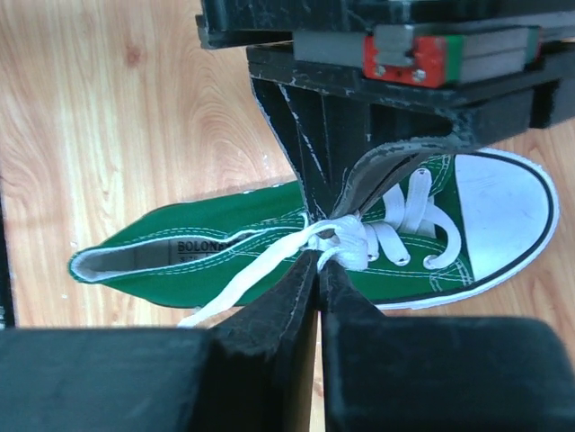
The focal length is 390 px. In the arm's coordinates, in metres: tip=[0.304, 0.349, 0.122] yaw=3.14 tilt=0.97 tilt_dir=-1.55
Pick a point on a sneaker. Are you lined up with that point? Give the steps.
Sneaker: at (446, 240)
Where the gripper would land, going straight down: (335, 255)
Offset right in the picture ≈ 0.062 m
Offset up in the picture ≈ 0.008 m
Picture right, in the arm's axes = (cos(yaw), sin(yaw)) = (cos(3.14), sin(3.14)) = (-1.000, 0.002)
Picture up, in the arm's axes = (-sin(yaw), cos(yaw)) = (-0.002, -1.000)
Move = offset right · picture right + offset up · picture up = 0.062 · (-1.000, 0.002) + 0.008 · (-0.002, -1.000) = (-0.062, -0.008) m
New position = tip + move = (0.304, 0.349) + (-0.062, -0.008) = (0.242, 0.341) m
Distance to move = √((-0.062)² + (-0.008)²) = 0.063 m
Lined up (within 0.02 m)? 0.063 ≥ 0.02, so no
